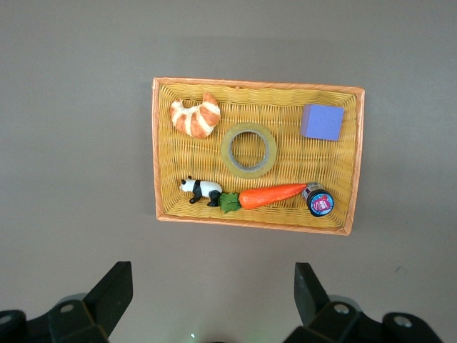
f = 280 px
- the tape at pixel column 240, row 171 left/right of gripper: Right
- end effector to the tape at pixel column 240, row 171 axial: 41.2 cm
